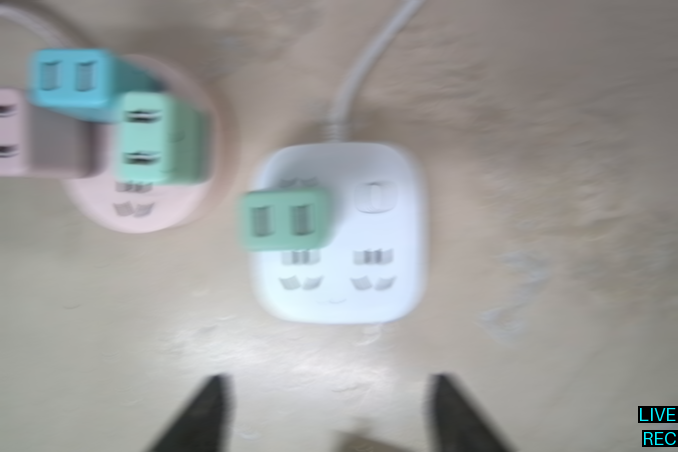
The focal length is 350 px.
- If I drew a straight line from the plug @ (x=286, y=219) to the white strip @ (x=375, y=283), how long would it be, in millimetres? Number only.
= 73
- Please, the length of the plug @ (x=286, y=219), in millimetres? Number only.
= 42
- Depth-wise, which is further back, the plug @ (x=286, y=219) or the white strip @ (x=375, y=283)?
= white strip
